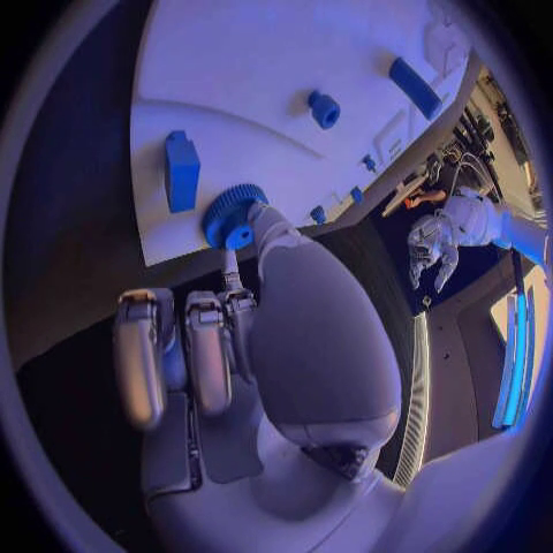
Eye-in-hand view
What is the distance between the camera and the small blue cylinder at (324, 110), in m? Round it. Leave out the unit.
0.06
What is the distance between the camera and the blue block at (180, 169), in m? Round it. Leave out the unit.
0.05
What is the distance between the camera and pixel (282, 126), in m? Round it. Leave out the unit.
0.07
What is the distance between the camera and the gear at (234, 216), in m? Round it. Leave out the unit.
0.12
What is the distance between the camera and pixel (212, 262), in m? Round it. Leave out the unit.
0.20
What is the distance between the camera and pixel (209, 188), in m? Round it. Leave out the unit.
0.09
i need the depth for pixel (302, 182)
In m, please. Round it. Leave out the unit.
0.15
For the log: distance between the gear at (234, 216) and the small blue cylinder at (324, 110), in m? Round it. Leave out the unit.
0.09
